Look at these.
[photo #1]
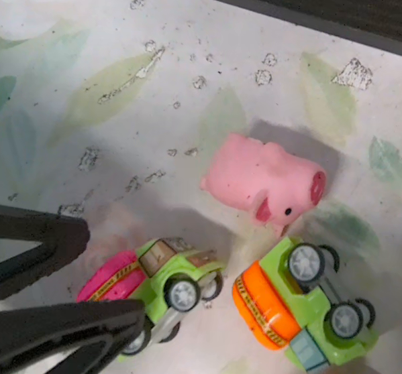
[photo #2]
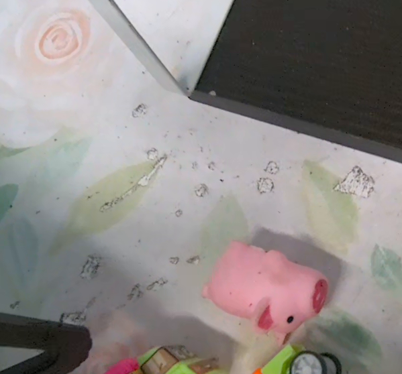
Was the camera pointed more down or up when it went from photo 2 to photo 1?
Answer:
down
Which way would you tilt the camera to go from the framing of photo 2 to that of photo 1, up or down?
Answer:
down
